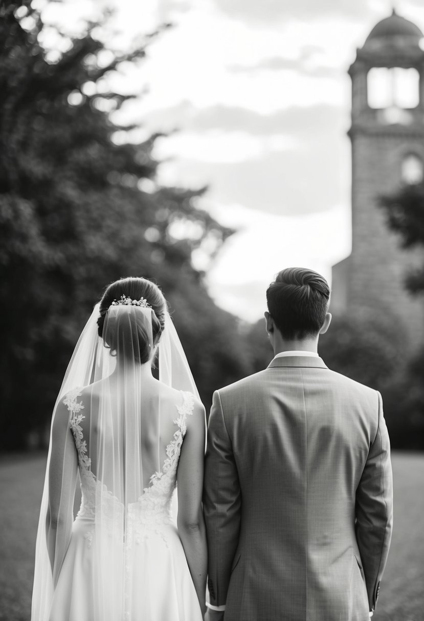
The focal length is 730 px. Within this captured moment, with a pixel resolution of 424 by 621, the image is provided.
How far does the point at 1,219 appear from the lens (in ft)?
34.8

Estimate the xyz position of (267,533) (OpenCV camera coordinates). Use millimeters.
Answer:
(241, 978, 3197)

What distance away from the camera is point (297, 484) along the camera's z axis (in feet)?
10.4

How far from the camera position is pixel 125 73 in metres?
11.9

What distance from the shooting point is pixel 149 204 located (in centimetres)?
2272

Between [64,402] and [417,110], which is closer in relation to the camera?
[64,402]

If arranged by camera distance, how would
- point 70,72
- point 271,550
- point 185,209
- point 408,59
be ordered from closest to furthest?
point 271,550 → point 70,72 → point 185,209 → point 408,59

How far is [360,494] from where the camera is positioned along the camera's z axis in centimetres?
328

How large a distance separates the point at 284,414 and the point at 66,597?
1374mm

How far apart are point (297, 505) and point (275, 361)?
2.08 ft

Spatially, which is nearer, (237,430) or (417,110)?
(237,430)

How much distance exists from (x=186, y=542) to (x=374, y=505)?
35.4 inches

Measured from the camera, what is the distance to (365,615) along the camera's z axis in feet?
10.6

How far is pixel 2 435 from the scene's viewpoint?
26984 millimetres

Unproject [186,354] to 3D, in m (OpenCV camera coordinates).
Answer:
(-0.97, 1.69, 28.33)

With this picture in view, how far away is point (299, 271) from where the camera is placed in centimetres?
322

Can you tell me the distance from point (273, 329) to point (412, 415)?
104 ft

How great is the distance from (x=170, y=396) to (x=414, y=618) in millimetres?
4392

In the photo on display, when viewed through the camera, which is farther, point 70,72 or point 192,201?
point 192,201

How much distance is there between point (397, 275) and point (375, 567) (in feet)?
140

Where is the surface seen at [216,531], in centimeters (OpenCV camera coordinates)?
(2, 100, 331)

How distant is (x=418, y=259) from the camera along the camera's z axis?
1812 inches

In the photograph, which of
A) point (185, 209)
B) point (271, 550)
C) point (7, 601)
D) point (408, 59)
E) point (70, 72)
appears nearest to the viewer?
point (271, 550)
